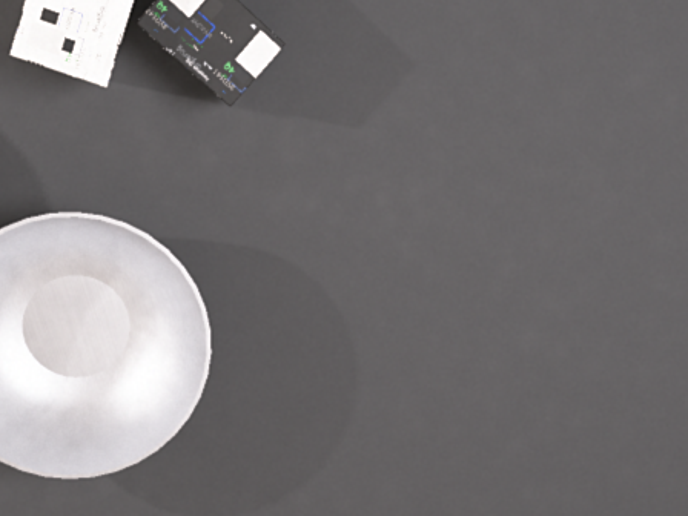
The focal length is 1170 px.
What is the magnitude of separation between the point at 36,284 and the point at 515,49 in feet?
1.342

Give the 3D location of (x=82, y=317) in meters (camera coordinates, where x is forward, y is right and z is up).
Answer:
(0.887, -0.200, -0.045)

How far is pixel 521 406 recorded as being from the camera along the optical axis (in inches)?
38.25

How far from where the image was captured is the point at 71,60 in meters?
0.778

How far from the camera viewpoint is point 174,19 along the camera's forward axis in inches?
31.69

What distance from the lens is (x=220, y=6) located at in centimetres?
80.9

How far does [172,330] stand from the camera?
883 mm

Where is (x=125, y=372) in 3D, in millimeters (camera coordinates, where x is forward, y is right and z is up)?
(899, -170, -89)

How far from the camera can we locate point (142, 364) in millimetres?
897

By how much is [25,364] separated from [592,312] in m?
0.457

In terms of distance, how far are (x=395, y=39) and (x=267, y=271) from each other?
0.203 metres

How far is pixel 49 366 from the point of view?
0.890 m

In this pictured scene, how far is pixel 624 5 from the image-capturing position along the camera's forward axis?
36.18 inches
